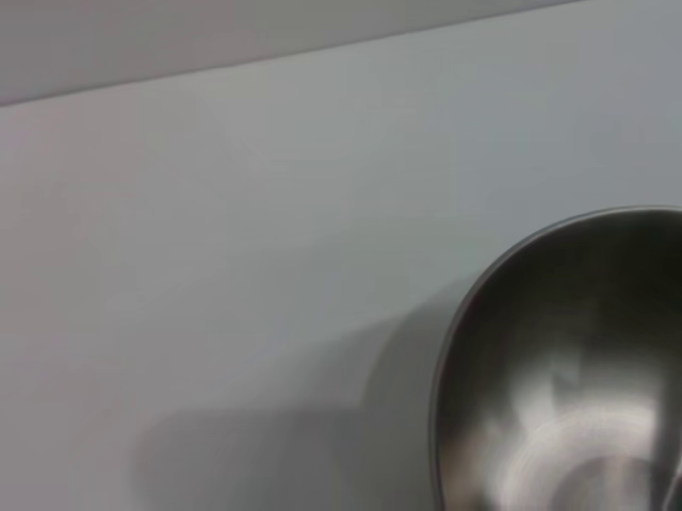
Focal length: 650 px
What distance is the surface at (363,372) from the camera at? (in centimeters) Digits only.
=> 30.7
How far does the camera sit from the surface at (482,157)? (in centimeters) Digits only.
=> 40.6
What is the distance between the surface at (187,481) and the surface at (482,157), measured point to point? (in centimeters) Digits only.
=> 25.7
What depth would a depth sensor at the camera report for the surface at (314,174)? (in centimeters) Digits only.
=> 38.5
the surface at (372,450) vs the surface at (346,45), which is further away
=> surface at (346,45)
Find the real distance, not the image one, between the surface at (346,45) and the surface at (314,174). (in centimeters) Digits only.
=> 13.4
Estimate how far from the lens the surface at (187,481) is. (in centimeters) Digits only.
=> 27.0
